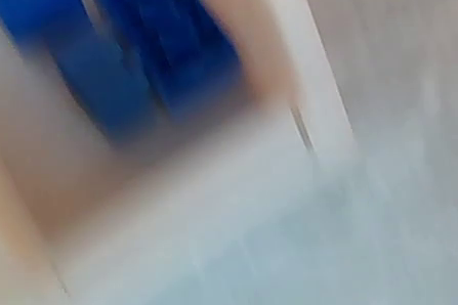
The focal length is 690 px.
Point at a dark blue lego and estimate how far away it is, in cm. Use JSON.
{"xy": [153, 8], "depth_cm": 24.0}
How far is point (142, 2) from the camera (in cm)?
24.0
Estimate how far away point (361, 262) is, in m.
0.253
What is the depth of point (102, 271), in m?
0.205
